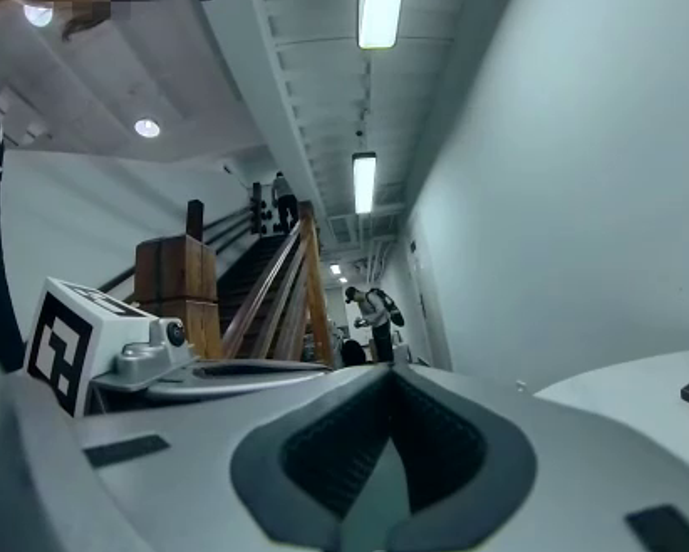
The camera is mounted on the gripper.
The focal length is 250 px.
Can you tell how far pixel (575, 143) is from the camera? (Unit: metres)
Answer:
0.569 metres.
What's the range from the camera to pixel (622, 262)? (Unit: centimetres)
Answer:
50.1 centimetres.
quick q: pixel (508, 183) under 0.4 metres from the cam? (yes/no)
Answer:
No.
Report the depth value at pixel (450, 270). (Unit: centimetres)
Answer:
213.6 centimetres.
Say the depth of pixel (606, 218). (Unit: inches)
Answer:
21.0 inches.
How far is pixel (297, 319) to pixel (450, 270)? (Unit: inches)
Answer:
54.5 inches.
